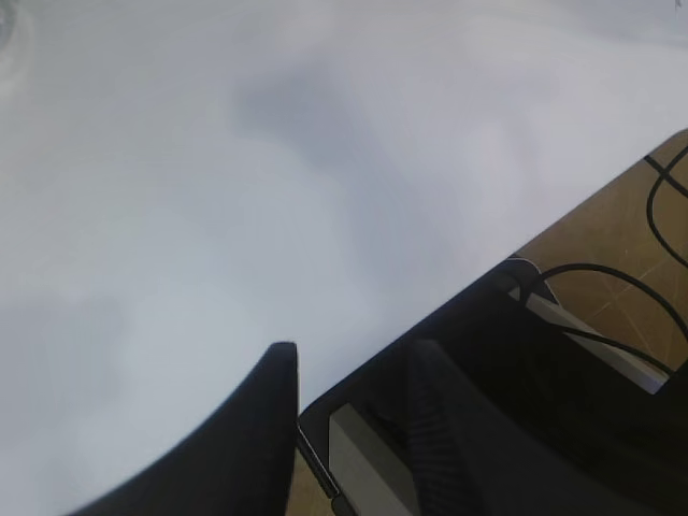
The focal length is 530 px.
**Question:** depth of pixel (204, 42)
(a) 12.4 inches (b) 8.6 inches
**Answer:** a

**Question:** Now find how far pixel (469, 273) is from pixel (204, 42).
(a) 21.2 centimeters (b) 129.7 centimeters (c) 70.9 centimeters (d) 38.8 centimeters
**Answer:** a

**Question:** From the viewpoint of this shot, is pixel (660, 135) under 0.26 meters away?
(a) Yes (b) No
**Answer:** b

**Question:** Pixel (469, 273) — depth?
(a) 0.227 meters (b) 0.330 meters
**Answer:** b

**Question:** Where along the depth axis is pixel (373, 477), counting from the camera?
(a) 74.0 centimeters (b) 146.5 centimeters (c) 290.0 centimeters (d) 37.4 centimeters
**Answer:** a

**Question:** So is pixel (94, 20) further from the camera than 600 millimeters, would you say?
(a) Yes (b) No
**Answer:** b

